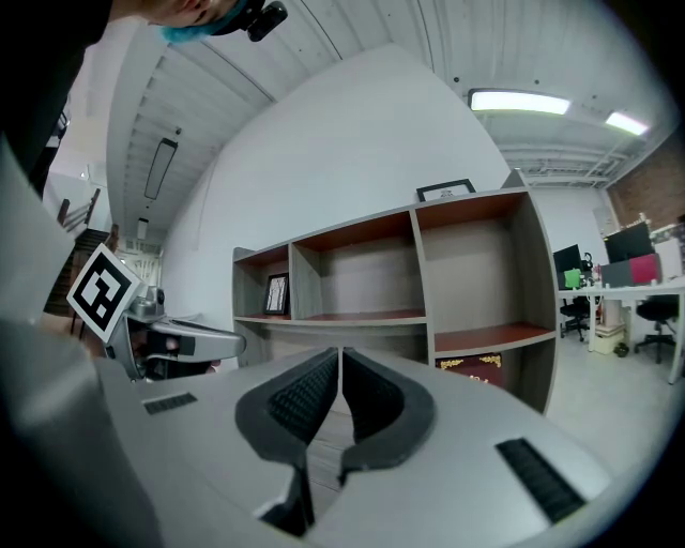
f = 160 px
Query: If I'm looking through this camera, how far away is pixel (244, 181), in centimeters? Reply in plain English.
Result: From where the picture was taken, pixel (244, 181) is about 86.4 centimeters away.
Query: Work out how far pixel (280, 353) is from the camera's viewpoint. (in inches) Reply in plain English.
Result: From where the picture was taken, pixel (280, 353) is about 22.2 inches away.
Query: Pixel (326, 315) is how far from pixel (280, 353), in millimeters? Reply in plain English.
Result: Measured in 3D, the distance from pixel (280, 353) to pixel (326, 315) is 298 millimeters.
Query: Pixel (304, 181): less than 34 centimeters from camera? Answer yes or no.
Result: no
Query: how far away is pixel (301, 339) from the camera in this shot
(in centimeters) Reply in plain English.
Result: Relative to the camera, pixel (301, 339) sits at a depth of 52.7 centimeters.
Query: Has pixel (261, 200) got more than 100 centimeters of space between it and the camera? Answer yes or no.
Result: no
